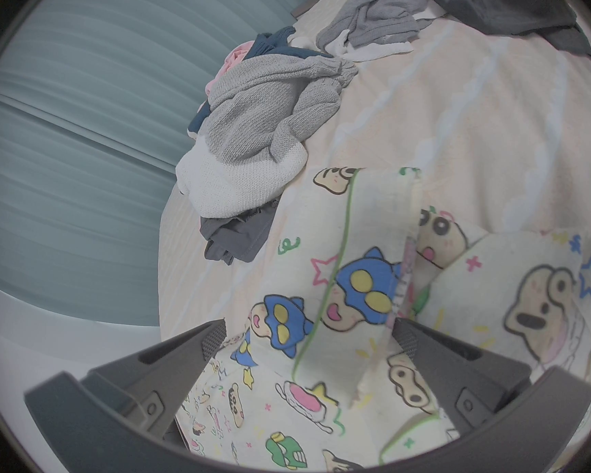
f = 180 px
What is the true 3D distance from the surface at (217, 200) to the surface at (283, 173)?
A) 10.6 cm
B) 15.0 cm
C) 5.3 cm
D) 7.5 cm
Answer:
D)
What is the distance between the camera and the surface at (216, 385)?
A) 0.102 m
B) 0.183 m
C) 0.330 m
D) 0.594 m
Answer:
B)
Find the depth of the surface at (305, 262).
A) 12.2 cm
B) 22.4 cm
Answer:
A)
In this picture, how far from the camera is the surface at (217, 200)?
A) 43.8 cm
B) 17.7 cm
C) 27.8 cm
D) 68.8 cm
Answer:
B)
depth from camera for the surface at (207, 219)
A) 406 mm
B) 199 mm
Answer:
B)
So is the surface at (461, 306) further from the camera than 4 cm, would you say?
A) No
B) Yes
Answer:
B)
